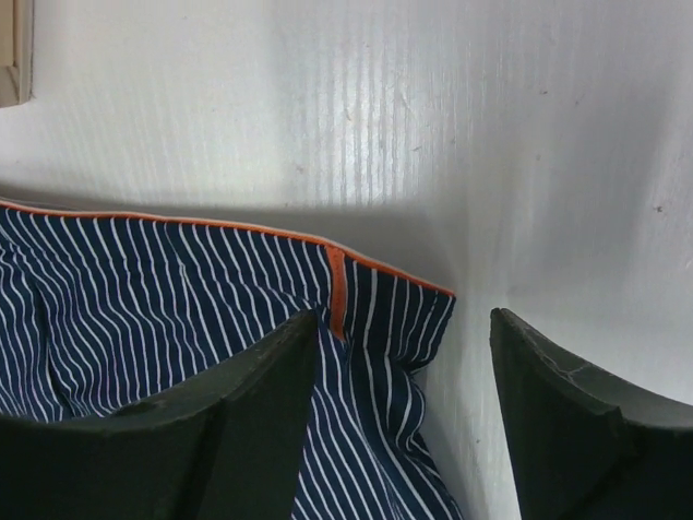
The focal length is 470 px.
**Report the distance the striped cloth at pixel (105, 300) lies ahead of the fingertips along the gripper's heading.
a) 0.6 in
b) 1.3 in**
b

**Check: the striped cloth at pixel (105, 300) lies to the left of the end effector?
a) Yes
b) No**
a

